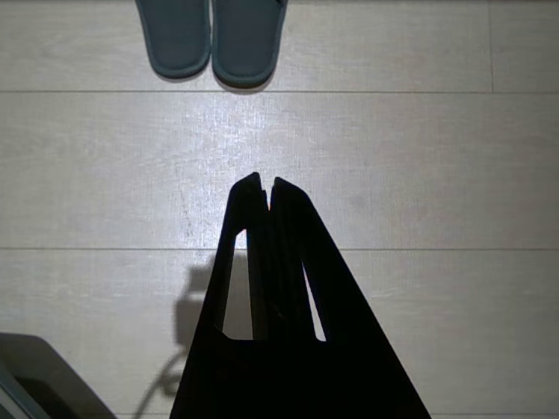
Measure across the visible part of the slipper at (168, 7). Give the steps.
True size ~ 8.7 cm
Opposite edges: (138, 9), (207, 6)
Size in the image = sqrt((207 - 138)**2 + (9 - 6)**2) = 69 px
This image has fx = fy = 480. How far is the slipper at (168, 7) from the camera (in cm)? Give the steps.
Distance from the camera = focal length * true size / size in the image = 480 * 8.7 / 69 = 60.5 cm
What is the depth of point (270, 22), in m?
0.598
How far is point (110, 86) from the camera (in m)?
0.608
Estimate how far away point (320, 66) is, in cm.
61.1
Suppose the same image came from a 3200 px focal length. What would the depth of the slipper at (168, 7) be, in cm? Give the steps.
Distance from the camera = focal length * true size / size in the image = 3200 * 8.7 / 69 = 403.5 cm
